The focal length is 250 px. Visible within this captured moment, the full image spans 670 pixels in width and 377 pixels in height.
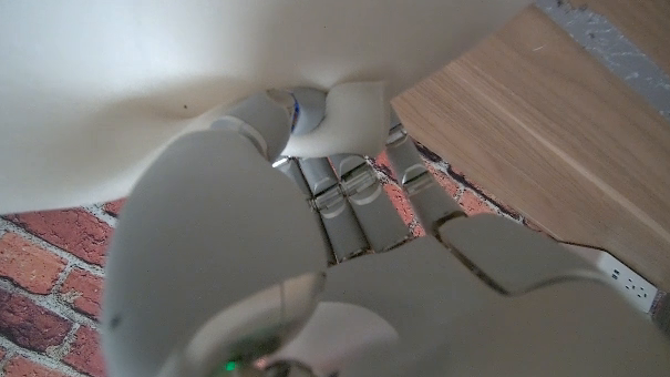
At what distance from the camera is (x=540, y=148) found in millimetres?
302

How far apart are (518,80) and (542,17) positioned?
0.062 m

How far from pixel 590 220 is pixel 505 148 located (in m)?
0.181

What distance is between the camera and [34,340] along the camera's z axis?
0.322 meters

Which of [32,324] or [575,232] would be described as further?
[575,232]

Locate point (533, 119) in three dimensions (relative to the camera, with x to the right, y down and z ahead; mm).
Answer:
(206, -66, 271)

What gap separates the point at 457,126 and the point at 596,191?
17.4 cm

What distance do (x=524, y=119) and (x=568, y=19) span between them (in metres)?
0.114

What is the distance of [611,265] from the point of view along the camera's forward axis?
1.407 ft

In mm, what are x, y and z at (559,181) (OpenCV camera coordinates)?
(292, -8, 338)

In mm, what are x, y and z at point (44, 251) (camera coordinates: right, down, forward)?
(-411, 81, 325)

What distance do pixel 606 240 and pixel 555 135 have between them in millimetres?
266

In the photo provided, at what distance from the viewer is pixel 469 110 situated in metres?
0.310

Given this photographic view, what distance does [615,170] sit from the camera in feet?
0.898

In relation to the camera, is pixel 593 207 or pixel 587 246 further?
pixel 587 246

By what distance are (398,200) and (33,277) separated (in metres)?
0.558

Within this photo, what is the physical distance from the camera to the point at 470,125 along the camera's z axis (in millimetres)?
336

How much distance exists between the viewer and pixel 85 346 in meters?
0.337

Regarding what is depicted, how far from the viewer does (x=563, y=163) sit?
307 millimetres

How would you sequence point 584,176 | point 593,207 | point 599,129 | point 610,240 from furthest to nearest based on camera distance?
point 610,240
point 593,207
point 584,176
point 599,129

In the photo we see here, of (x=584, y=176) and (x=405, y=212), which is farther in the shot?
(x=405, y=212)

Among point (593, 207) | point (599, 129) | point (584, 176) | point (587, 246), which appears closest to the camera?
point (599, 129)

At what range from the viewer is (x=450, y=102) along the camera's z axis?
1.033 feet
